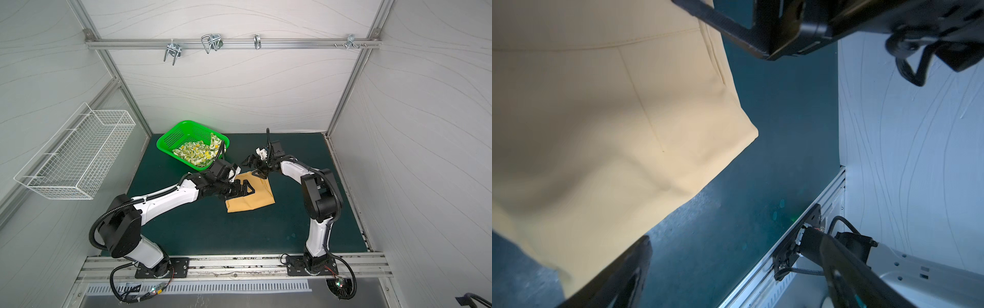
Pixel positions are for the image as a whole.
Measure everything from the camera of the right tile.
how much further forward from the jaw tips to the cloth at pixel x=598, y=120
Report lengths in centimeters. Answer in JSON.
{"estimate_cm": 8.0}
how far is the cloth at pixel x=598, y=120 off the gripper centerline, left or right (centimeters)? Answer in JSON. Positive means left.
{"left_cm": 11.4}
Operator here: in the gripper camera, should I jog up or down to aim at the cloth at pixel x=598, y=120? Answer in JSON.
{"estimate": "up"}
